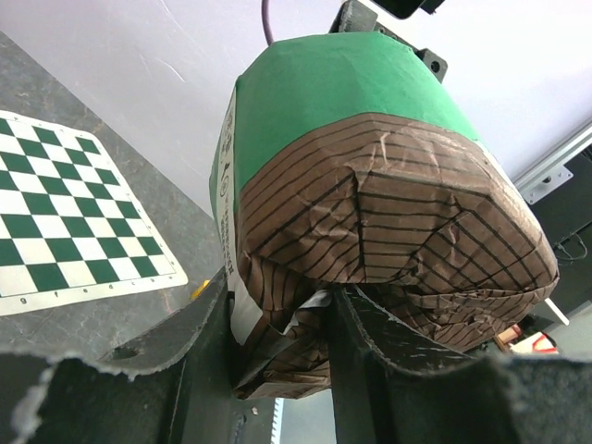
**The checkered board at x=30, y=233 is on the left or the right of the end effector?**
left

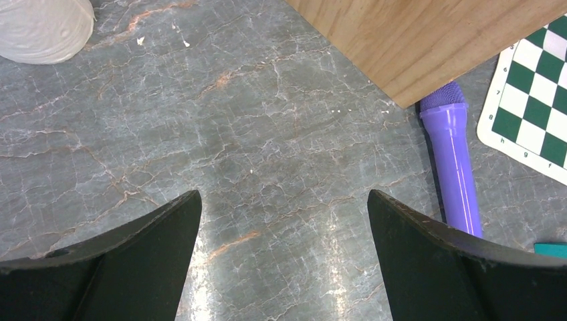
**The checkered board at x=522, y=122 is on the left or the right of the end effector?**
right

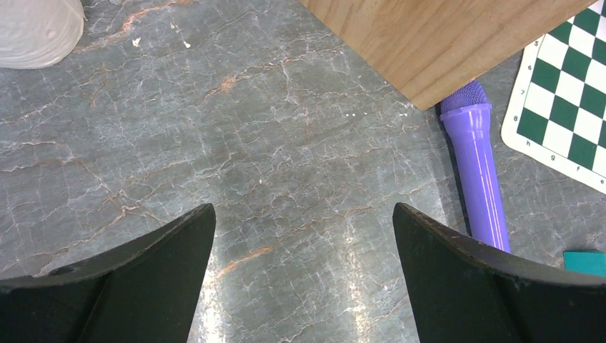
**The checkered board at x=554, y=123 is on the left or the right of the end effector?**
right

